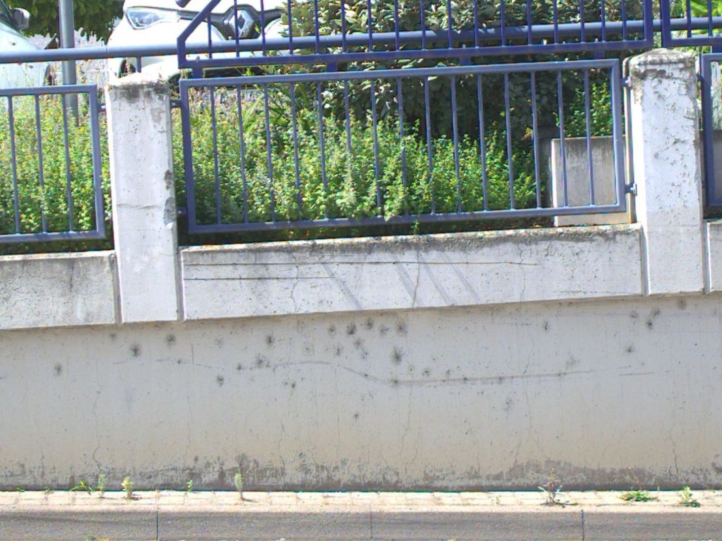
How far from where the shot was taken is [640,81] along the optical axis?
1105cm

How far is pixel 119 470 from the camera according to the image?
1089 cm

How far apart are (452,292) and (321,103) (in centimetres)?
179

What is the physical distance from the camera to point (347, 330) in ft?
35.7

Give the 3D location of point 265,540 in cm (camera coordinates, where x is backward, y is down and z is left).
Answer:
(-1045, 125, 44)

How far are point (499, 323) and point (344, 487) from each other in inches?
43.3

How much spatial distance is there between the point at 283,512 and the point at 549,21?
9.21 feet

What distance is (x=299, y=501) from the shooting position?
10735mm

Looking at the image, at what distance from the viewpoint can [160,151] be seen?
10.7 m

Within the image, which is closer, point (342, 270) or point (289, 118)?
point (342, 270)

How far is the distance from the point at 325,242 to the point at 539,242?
1065 millimetres

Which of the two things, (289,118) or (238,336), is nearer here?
(238,336)

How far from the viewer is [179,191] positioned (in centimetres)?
1070

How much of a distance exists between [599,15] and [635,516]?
2.49 m

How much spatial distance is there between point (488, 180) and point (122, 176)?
5.93ft

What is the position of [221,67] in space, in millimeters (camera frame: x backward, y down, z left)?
(-10791, -977, 676)

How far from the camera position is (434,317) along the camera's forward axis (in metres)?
10.8

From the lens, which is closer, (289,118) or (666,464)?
(666,464)

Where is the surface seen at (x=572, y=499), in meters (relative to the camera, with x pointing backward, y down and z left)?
(-10.70, 1.09, -1.01)

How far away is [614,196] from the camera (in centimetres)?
1115

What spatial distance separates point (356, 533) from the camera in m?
10.5
